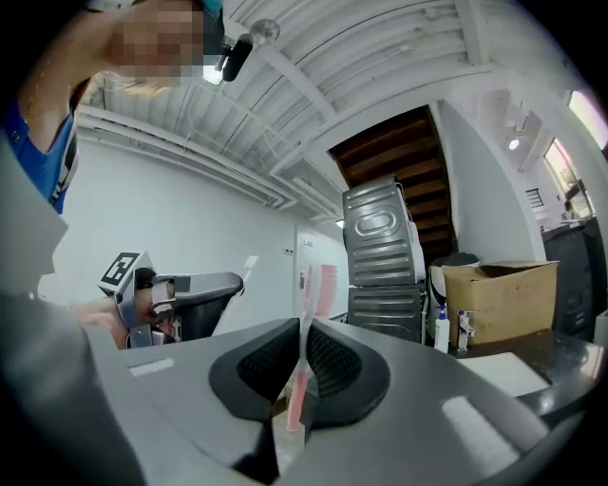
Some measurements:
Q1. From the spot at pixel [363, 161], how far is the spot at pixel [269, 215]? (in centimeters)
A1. Just about 170.9 centimeters.

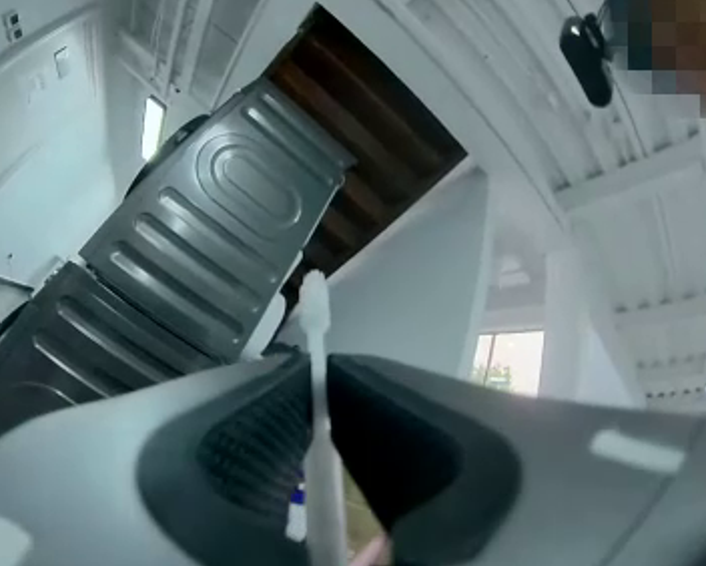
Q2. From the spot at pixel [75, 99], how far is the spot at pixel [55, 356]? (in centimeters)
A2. Just about 256.5 centimeters.

